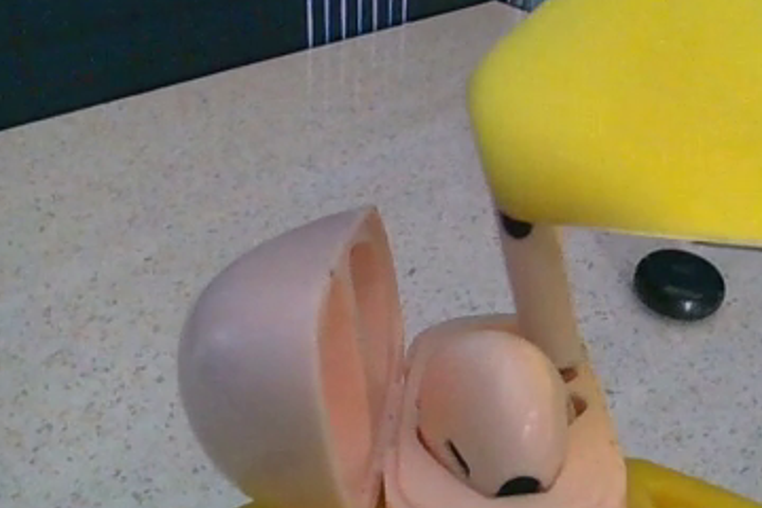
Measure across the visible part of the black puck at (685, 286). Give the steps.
Actual span: about 4.7 cm
Edges: (635, 274), (723, 296)
Span in pixels = sqrt((723 - 635)^2 + (296 - 274)^2) = 91 px
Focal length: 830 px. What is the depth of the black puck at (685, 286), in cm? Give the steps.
Depth = focal length * actual span / span in pixels = 830 * 4.7 / 91 = 42.9 cm
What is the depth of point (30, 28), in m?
0.525
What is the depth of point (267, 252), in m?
0.073
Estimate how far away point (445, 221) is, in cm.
49.9
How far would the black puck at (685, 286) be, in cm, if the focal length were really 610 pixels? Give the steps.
Depth = focal length * actual span / span in pixels = 610 * 4.7 / 91 = 31.5 cm
